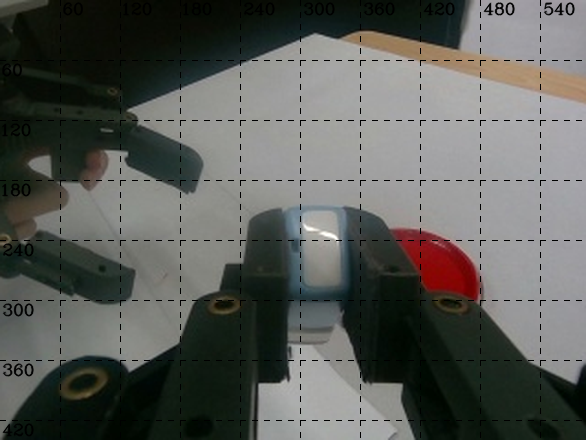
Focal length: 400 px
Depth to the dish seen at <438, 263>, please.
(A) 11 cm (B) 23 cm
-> (B) 23 cm
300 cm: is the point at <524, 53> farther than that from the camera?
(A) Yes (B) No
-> (B) No
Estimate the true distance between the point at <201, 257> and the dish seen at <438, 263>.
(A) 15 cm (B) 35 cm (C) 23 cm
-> (A) 15 cm
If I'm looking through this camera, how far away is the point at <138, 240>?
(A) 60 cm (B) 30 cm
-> (B) 30 cm
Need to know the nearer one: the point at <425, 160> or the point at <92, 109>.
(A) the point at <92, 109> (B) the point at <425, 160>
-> (A) the point at <92, 109>
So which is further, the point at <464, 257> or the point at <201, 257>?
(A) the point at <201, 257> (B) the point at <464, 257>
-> (A) the point at <201, 257>
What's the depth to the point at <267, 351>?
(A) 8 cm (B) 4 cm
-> (A) 8 cm
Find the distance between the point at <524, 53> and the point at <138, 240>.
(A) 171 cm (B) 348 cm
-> (A) 171 cm
